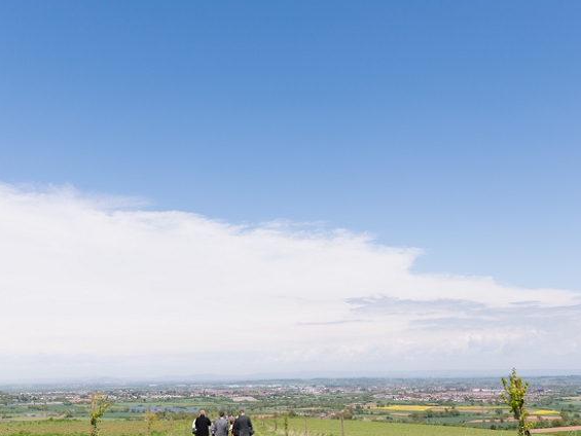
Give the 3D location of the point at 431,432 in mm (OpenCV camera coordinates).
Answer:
(14737, 23456, 56817)

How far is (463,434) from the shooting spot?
176 feet

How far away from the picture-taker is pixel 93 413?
30.4 metres

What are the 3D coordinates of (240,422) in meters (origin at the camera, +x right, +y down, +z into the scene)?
(-2.48, 9.47, 22.93)

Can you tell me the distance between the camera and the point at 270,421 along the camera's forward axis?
7075 centimetres

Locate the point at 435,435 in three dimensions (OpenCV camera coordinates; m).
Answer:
(13.86, 21.73, 51.96)

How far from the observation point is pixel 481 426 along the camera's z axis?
251 feet

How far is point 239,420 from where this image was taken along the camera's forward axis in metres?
23.0

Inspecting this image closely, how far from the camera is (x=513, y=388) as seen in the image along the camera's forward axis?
22734mm

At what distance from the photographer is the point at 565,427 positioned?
247 feet

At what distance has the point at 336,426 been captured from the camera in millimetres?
70086

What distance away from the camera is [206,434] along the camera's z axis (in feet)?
74.6
